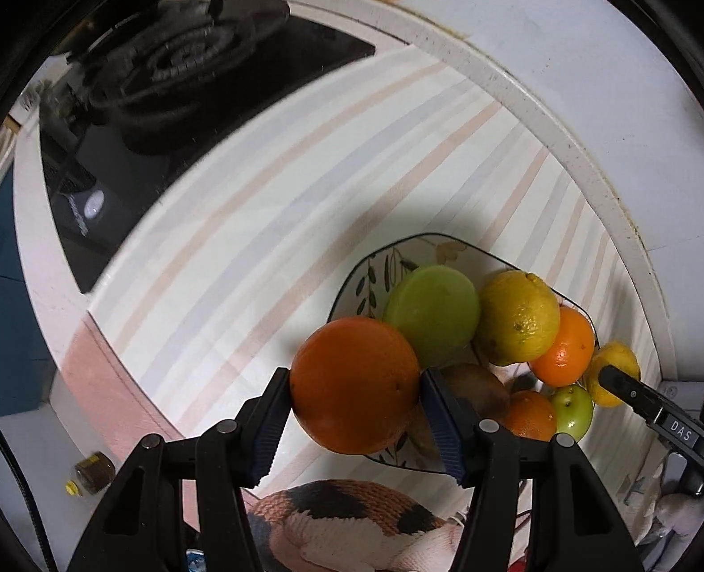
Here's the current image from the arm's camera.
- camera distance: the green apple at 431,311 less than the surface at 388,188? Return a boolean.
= True
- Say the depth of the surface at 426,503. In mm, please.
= 170
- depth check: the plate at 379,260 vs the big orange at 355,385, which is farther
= plate
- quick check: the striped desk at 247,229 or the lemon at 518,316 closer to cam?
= lemon
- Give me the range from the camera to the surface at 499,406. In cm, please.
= 12.6
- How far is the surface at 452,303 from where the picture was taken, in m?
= 0.135
